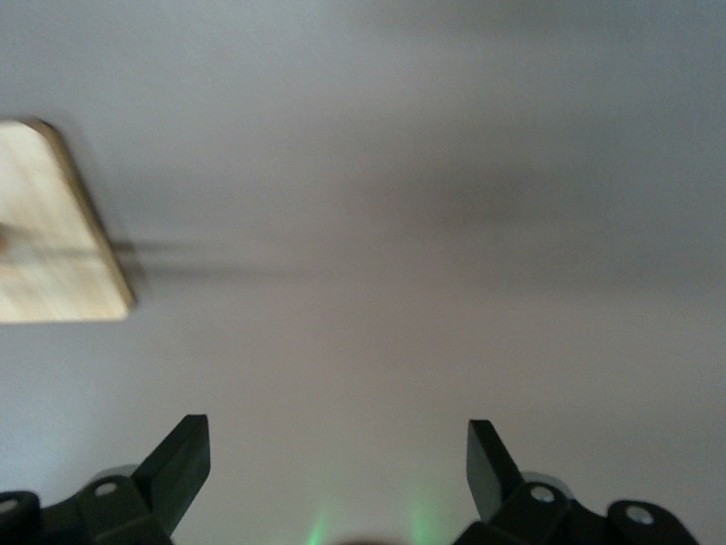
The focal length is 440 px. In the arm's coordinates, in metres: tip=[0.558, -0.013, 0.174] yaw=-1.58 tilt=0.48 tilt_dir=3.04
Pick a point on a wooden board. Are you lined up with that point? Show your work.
Wooden board: pixel (51, 227)
Spot straight below the gripper: (362, 227)
Error right in the image ≈ -0.226 m
Error up in the image ≈ 0.004 m
Image right, in the arm's axes = (cos(yaw), sin(yaw)) = (cos(-1.58), sin(-1.58)) = (-0.009, -1.000)
Image up, in the arm's axes = (-sin(yaw), cos(yaw)) = (1.000, -0.009)
Move = error right * image right + error up * image up = -0.226 * (-0.009, -1.000) + 0.004 * (1.000, -0.009) = (0.006, 0.226) m
Goal = tip + move = (0.558, -0.013) + (0.006, 0.226) = (0.564, 0.213) m
Length of the move = sqrt(0.006^2 + 0.226^2) = 0.226 m
Lined up (within 0.02 m)? 0.226 >= 0.02, so no
